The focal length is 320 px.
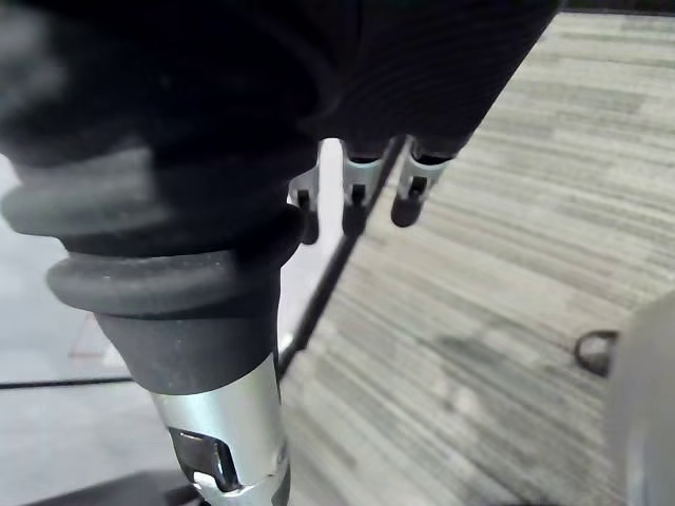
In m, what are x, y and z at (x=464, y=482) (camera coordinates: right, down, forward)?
(0.218, 0.351, 0.509)

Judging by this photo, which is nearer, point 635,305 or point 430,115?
point 430,115

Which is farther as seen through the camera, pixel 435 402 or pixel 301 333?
pixel 301 333

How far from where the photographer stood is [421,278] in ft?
1.982

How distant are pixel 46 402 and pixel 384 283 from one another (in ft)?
1.784

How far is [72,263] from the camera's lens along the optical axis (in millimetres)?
60

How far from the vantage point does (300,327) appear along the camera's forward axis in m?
0.706

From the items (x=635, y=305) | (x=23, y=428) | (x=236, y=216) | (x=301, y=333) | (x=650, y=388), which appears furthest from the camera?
(x=301, y=333)

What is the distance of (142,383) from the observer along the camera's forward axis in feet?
0.241

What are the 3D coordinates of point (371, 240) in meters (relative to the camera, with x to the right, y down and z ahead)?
(0.092, -0.049, 0.677)

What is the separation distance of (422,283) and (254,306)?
0.565 m

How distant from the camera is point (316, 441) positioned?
67.2 centimetres

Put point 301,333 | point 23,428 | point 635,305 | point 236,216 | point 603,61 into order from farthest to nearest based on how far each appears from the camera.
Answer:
point 301,333
point 603,61
point 635,305
point 23,428
point 236,216

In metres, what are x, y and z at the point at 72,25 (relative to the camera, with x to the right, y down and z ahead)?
(-0.032, -0.030, 0.039)

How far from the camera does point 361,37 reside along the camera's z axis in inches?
2.10

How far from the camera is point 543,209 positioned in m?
0.510

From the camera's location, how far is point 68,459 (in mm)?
449

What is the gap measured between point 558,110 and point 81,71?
0.668 m

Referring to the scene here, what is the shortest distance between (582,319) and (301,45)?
56.4 centimetres

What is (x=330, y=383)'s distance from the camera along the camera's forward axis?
67.6cm

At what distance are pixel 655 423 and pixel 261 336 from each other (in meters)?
0.213

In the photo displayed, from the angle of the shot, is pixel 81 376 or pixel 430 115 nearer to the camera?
pixel 430 115

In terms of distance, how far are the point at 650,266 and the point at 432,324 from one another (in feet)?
1.013
